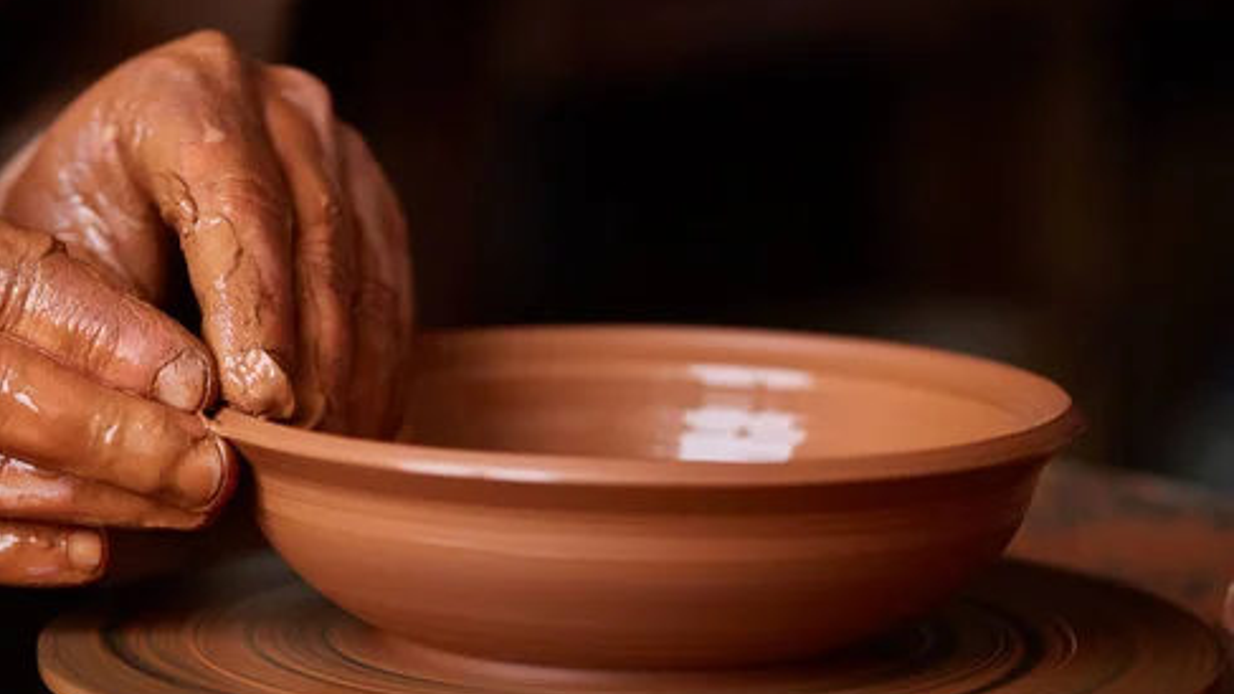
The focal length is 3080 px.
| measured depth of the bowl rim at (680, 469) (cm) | 80 |
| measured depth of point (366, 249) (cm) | 96 |
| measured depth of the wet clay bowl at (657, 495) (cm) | 80 |
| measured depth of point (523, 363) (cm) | 104 |
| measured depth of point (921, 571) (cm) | 84 |
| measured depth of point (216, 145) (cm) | 91 |
